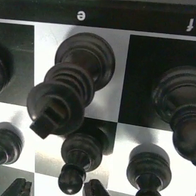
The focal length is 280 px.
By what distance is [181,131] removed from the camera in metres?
0.067

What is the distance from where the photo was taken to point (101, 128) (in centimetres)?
10.4

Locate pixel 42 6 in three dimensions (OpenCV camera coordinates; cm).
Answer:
(-1.8, -3.0, 8.8)

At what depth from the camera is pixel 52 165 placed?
115 mm

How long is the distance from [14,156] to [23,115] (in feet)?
0.058

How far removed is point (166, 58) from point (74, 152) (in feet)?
0.145

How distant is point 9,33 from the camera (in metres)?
0.094

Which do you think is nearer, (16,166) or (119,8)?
(119,8)

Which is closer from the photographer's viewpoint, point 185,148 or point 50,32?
point 185,148

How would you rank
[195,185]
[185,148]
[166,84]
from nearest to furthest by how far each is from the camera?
[185,148], [166,84], [195,185]

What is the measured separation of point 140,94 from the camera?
96 mm

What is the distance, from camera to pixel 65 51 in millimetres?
85

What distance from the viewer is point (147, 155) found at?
103 millimetres

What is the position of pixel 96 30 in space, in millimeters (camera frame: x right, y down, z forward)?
(-1, -22, 89)

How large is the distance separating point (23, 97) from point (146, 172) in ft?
0.170

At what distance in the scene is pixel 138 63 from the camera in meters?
0.092

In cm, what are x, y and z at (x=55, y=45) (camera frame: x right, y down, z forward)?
(-1.5, -1.8, 9.3)

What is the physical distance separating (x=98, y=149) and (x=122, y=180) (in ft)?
0.067

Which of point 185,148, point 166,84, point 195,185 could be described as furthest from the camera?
point 195,185

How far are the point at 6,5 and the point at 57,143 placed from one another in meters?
0.055

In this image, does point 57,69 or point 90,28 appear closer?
point 57,69

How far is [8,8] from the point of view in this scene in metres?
0.090

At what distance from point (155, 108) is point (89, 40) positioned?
30 millimetres
